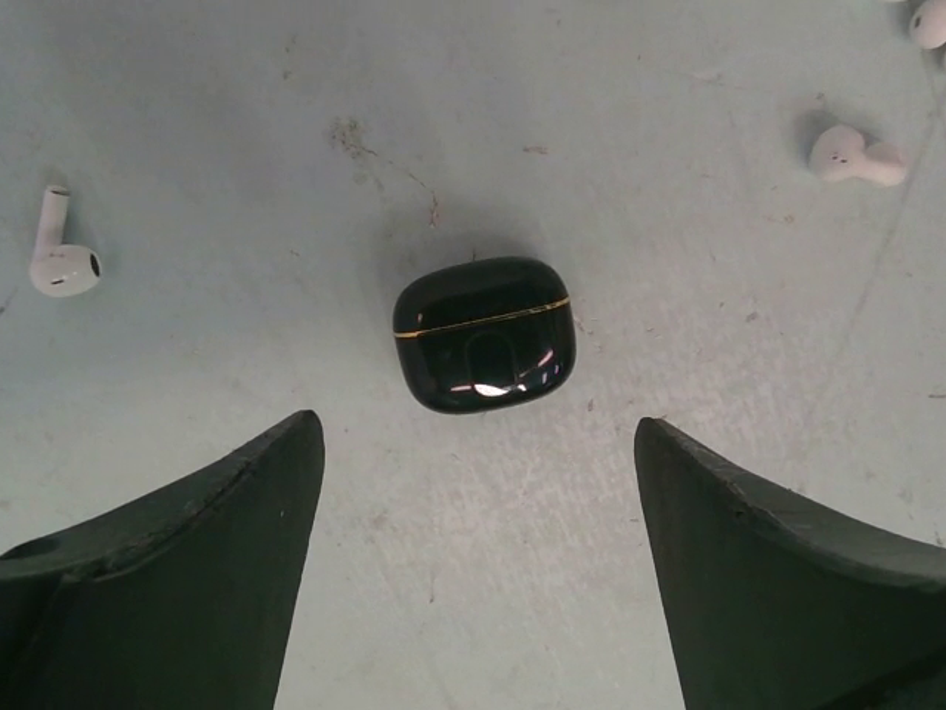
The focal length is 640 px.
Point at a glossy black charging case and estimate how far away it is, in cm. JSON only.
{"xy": [481, 317], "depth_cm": 18.2}
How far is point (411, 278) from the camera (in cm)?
20.0
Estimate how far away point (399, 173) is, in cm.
19.2
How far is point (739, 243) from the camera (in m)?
0.203
